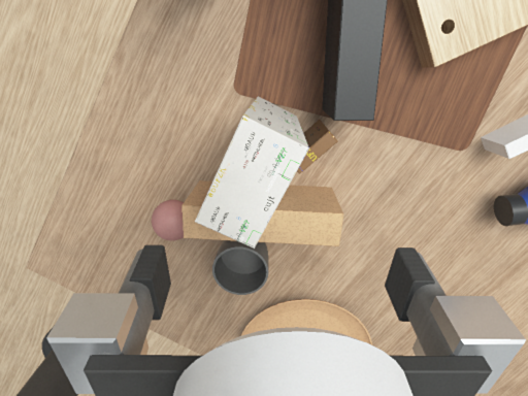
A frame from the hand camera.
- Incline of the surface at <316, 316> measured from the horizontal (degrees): 1
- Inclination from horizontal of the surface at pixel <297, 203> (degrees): 90
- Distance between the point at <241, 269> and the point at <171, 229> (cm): 10.1
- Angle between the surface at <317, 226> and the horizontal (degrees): 0
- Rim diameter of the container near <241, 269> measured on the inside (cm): 5.4
